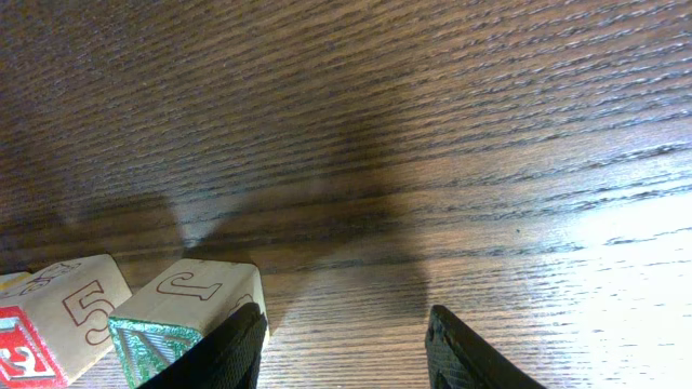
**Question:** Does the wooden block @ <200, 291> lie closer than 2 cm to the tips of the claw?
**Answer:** No

